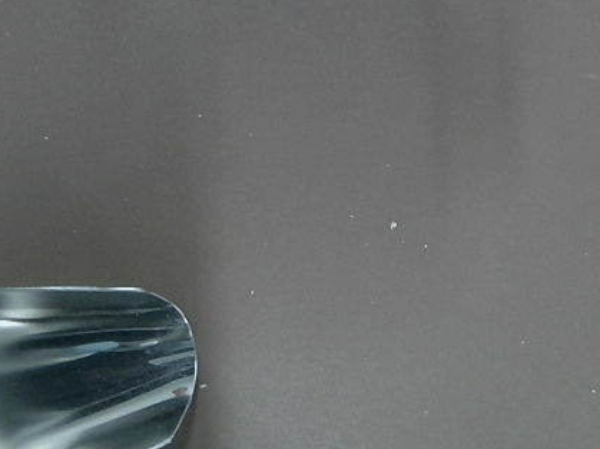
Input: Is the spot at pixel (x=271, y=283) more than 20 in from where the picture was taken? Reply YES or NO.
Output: NO
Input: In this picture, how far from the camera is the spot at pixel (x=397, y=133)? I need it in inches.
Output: About 11.7 in
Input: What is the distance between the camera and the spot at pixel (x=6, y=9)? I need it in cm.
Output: About 29.3 cm
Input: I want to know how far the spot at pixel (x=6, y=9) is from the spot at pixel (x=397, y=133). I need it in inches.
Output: About 7.2 in
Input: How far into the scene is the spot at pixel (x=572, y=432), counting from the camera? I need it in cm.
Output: About 30.9 cm
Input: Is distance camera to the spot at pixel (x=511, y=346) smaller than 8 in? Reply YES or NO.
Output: NO
